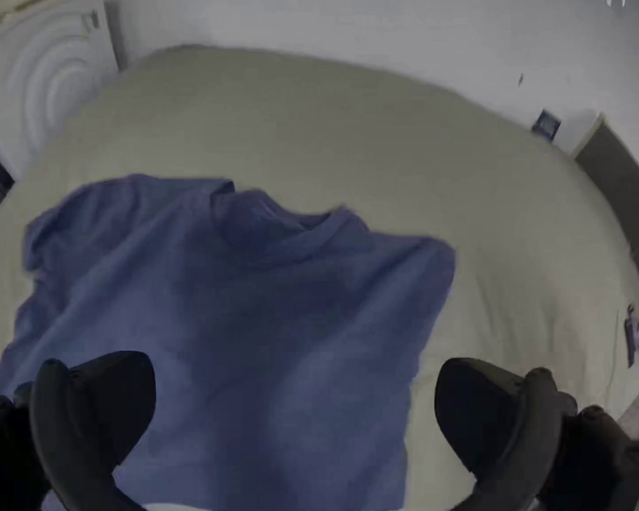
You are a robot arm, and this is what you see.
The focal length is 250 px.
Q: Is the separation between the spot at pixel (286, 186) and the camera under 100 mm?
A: no
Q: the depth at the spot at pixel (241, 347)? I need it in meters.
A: 0.206 m
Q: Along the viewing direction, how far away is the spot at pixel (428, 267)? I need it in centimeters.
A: 28.5 cm
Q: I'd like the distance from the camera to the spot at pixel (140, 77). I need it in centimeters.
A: 43.1 cm
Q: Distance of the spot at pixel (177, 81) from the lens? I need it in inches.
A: 16.9 in
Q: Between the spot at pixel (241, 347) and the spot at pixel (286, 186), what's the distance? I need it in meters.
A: 0.204 m
